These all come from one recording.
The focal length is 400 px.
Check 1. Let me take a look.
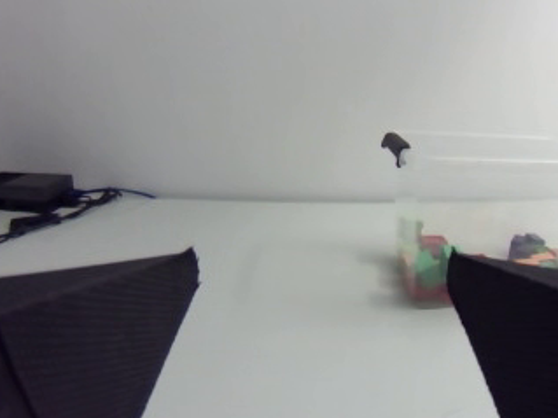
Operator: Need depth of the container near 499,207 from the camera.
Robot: 0.363m
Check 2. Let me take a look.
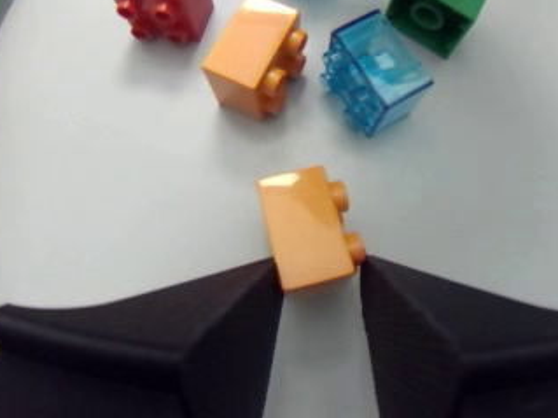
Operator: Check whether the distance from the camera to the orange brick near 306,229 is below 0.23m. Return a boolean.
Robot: true
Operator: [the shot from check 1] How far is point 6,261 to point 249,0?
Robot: 0.641m
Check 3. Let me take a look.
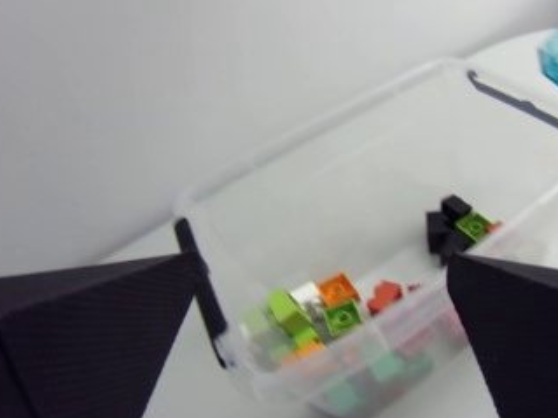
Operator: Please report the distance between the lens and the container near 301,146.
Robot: 0.320m
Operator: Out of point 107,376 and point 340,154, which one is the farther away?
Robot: point 340,154
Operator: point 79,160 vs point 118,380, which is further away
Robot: point 79,160
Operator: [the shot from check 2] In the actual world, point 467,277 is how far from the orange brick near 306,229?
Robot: 0.074m
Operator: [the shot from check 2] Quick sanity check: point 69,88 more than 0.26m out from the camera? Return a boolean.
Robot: false
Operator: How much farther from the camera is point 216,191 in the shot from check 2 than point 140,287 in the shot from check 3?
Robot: 0.061m
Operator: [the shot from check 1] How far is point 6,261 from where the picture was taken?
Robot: 0.509m
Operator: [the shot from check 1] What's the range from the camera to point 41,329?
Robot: 0.051m
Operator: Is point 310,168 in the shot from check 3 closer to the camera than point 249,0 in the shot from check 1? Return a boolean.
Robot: true
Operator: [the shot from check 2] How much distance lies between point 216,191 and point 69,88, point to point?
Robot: 0.082m
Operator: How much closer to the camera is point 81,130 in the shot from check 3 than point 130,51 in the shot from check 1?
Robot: 0.264m
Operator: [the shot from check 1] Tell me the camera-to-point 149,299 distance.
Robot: 0.082m
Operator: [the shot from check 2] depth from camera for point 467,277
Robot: 0.133m
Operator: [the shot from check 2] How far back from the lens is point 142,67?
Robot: 0.148m
